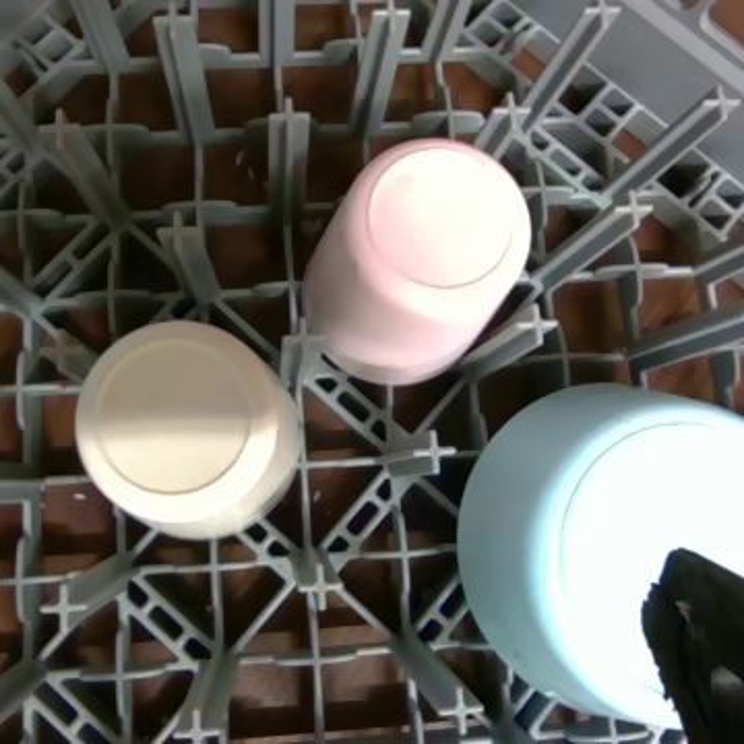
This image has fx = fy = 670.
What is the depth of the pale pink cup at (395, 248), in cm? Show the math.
Physical span ≈ 5.7 cm
Opposite edges: (339, 211), (492, 313)
Apparent span = √((492 - 339)² + (313 - 211)²) = 184 px
Distance = focal length · physical span / apparent span = 670 · 5.7 / 184 = 20.8 cm
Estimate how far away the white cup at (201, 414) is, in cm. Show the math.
Physical span ≈ 5.7 cm
Opposite edges: (119, 505), (255, 355)
Apparent span = √((255 - 119)² + (505 - 355)²) = 202 px
Distance = focal length · physical span / apparent span = 670 · 5.7 / 202 = 18.9 cm
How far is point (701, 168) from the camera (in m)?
0.32
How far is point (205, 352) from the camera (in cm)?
19.2
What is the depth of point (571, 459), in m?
0.20
